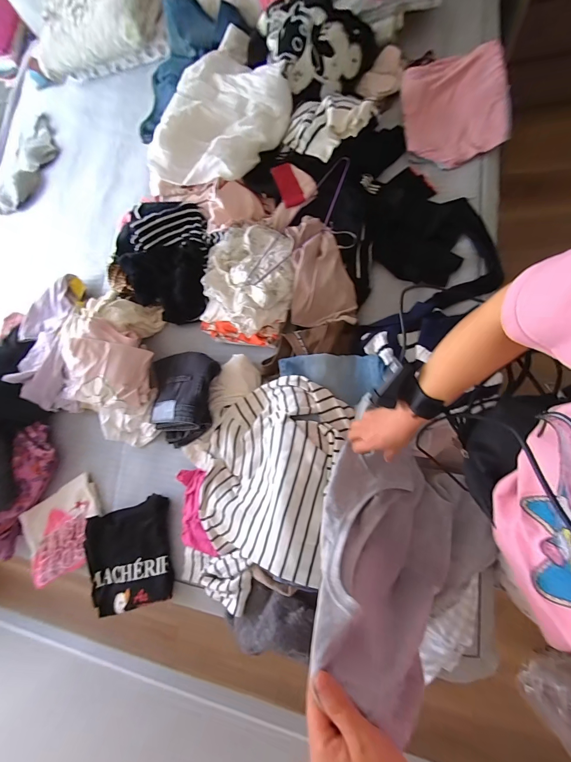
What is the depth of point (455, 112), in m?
0.724
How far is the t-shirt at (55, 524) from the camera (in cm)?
80.8
